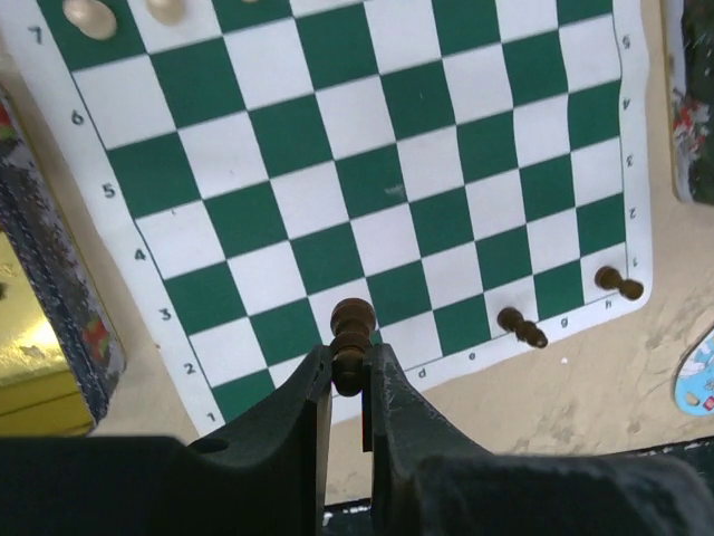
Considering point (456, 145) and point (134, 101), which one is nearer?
point (134, 101)

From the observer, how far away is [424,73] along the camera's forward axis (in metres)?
0.266

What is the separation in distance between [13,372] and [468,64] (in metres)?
0.305

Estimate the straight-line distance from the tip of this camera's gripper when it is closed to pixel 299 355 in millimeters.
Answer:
163

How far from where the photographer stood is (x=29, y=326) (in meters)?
0.264

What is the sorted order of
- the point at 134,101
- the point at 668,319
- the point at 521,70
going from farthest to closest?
the point at 668,319 → the point at 521,70 → the point at 134,101

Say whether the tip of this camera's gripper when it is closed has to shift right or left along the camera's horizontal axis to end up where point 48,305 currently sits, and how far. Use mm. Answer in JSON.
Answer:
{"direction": "left", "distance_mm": 135}

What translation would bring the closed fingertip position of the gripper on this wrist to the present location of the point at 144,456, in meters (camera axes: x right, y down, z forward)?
(-0.015, -0.013, -0.114)

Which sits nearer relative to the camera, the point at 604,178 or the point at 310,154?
the point at 310,154

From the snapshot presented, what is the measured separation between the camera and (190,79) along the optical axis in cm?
24.5

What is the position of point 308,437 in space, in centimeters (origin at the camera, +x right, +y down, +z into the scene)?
(-0.9, 3.1, 8.7)

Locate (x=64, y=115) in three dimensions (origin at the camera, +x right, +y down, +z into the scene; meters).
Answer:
(-0.142, -0.074, 0.240)

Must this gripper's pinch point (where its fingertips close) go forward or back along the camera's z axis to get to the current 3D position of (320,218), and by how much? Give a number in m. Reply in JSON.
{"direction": "forward", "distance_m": 0.132}

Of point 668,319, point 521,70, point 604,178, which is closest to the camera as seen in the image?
point 521,70

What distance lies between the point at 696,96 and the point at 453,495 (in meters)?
0.342

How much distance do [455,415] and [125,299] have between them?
0.232 metres

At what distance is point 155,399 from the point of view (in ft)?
0.967

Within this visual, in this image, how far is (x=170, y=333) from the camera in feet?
0.931

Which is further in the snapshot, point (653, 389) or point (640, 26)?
point (653, 389)

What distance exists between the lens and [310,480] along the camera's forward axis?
9.1 centimetres

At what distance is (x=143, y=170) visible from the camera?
0.254 m

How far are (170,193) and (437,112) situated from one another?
155 millimetres

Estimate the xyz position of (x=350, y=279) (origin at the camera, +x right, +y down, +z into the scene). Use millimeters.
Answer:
(-3, 7, 296)

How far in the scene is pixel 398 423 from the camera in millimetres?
87

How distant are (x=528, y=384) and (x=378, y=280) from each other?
5.83 inches

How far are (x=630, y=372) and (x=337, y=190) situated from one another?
0.911 ft

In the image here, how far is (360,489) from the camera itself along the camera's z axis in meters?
0.349
